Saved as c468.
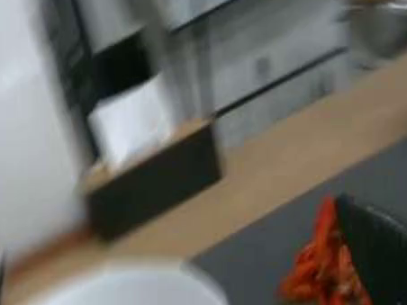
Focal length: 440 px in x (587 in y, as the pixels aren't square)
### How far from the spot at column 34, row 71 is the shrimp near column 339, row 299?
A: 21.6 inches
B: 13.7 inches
A

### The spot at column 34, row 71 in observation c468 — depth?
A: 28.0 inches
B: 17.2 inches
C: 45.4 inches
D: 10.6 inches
A

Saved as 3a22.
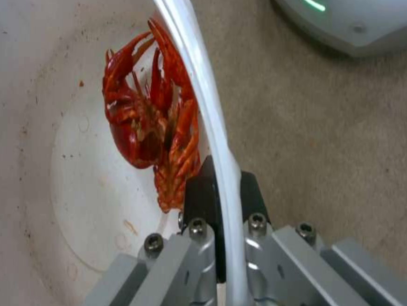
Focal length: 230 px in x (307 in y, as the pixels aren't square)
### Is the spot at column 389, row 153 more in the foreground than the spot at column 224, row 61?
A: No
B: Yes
B

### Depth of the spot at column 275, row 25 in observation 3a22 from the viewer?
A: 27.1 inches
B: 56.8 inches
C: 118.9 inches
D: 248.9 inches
A

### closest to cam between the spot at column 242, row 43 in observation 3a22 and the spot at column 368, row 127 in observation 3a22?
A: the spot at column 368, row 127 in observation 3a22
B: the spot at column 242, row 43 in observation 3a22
A

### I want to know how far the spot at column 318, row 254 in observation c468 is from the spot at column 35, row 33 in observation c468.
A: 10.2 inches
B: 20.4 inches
B

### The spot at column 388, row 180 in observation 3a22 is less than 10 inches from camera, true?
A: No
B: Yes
A

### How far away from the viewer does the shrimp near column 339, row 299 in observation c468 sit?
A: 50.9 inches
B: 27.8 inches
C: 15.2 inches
C

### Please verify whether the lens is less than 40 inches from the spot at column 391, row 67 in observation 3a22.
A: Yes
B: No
A

